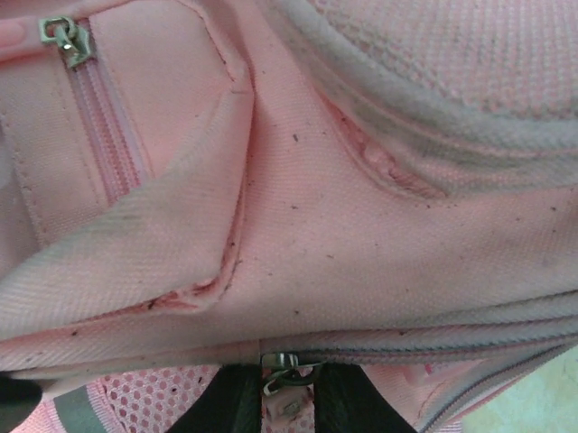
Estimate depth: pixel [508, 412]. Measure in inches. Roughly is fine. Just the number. 7
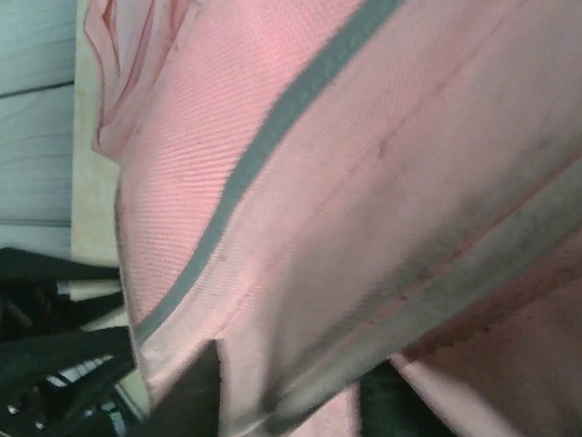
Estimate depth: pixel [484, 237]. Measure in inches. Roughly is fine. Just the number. 4
